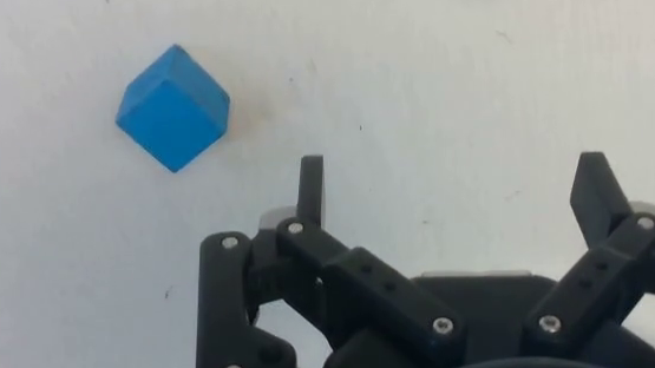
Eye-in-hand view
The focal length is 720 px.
**Is the breadth of the blue cube near [172, 109] smaller than 0.04 m?
a. Yes
b. No**
b.

**please estimate depth for the blue cube near [172, 109]
a. 0.450 m
b. 1.754 m
c. 0.889 m**
a.

